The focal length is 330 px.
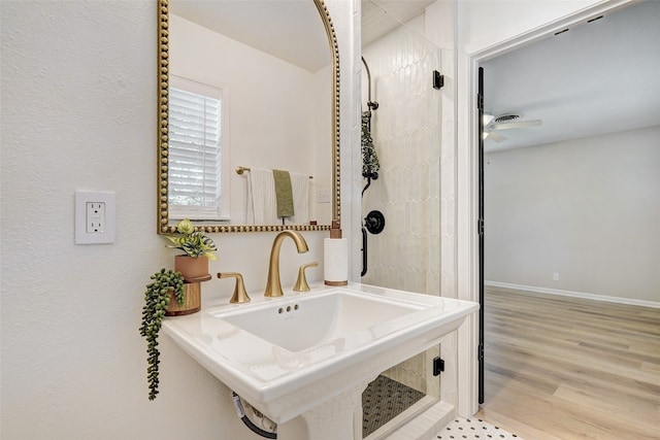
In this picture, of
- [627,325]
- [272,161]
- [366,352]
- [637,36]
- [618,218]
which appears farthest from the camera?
[618,218]

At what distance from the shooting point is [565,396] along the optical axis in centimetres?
219

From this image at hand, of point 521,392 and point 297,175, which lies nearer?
point 297,175

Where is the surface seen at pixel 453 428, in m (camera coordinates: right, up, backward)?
(0.69, -1.16, -1.83)

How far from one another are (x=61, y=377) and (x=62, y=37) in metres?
0.81

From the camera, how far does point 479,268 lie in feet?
6.37

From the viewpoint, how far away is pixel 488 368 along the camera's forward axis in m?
2.62

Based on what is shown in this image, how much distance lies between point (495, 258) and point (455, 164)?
16.3ft

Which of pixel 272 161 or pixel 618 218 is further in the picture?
pixel 618 218

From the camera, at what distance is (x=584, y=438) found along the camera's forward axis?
5.75 ft

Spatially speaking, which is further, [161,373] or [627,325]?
[627,325]

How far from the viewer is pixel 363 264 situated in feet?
5.74

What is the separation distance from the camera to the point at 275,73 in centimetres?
124

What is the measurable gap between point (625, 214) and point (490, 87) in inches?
126

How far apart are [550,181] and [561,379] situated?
3952 millimetres

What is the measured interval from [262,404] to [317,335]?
0.66 meters

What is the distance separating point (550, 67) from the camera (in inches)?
114

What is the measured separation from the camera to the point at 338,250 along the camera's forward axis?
4.16 ft

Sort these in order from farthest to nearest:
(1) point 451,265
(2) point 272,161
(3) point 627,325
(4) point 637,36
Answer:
(3) point 627,325, (4) point 637,36, (1) point 451,265, (2) point 272,161

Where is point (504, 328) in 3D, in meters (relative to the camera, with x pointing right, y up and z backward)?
(1.94, -1.20, -3.64)

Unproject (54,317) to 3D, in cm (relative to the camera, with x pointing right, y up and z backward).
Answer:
(-65, -23, -77)

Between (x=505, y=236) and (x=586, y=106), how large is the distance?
274 cm

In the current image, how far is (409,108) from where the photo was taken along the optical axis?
198 cm
